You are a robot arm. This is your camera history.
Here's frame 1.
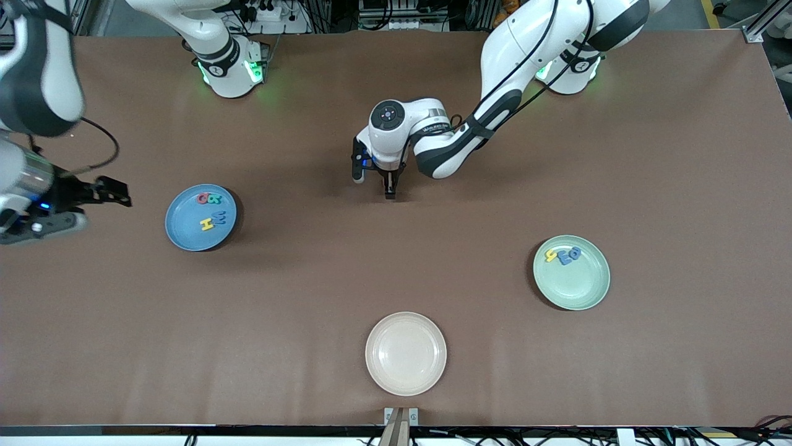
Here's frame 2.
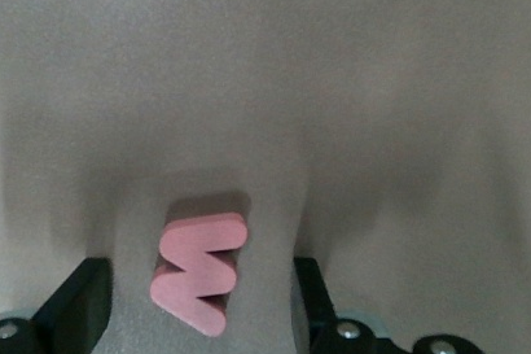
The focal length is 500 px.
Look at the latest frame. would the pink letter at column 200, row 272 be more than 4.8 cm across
no

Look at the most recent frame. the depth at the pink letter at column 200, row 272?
14.4 cm

